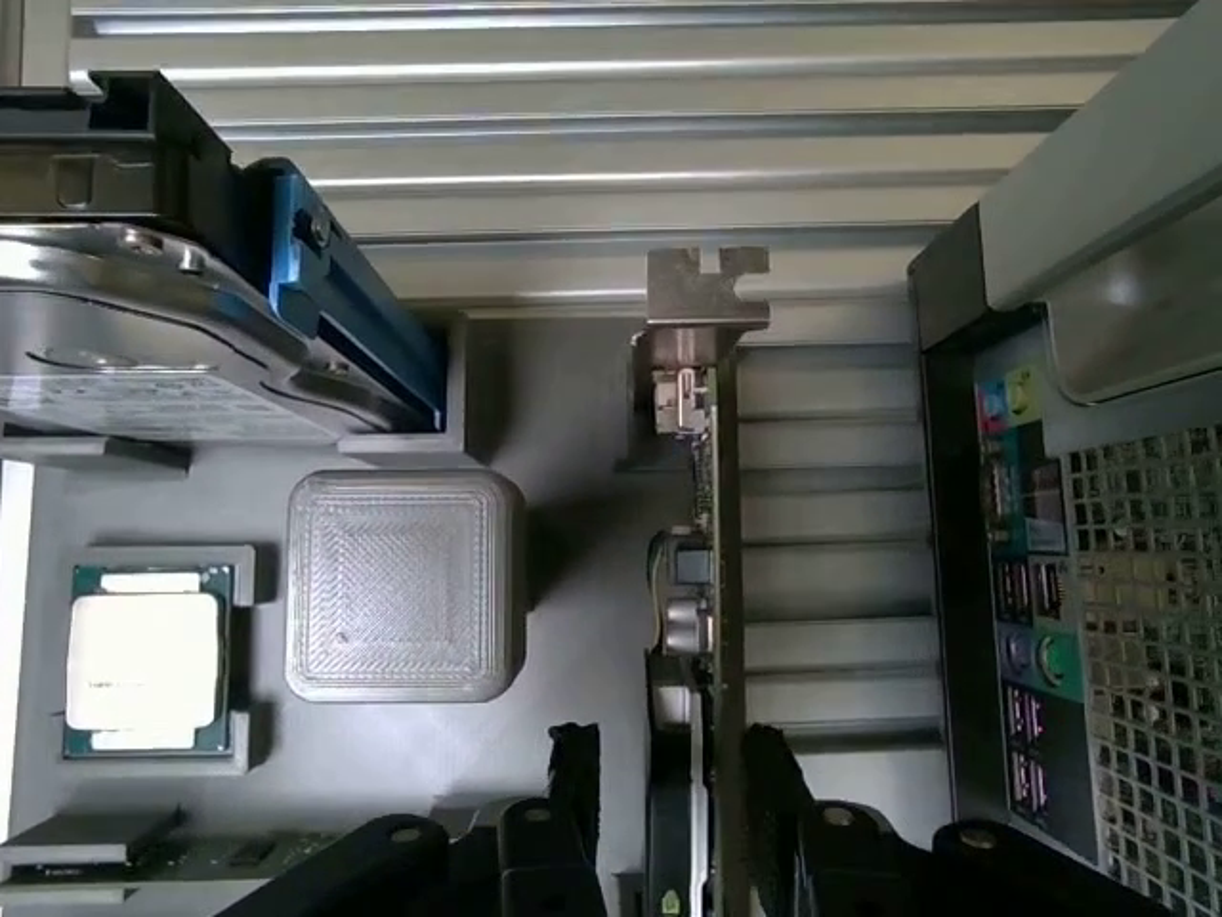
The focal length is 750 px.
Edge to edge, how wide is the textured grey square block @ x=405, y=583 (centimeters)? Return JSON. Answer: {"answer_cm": 2.9}
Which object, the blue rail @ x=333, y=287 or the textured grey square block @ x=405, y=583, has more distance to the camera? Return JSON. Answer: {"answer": "blue rail"}
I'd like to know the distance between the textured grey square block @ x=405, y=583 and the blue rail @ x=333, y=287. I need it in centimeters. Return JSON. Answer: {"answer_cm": 6.0}
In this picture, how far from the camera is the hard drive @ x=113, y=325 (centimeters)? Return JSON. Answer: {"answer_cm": 10.6}
